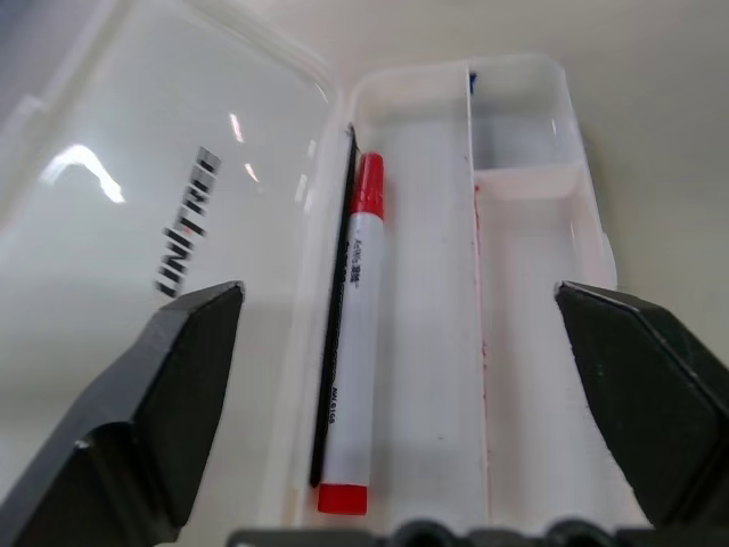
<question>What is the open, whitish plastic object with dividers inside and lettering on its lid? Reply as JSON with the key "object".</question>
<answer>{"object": "pencil case"}</answer>
<question>What's the z-distance of the pencil case located at column 535, row 286 from the camera? In m, please. Return JSON.</question>
<answer>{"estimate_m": 0.147}</answer>
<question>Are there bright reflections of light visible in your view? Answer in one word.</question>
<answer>Yes</answer>
<question>Which is at a greater distance from the camera, the red marker located at column 351, row 343 or the surface at column 467, row 78? Return JSON.</question>
<answer>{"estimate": "surface at column 467, row 78"}</answer>
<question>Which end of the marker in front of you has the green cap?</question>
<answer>Neither; its cap is red.</answer>
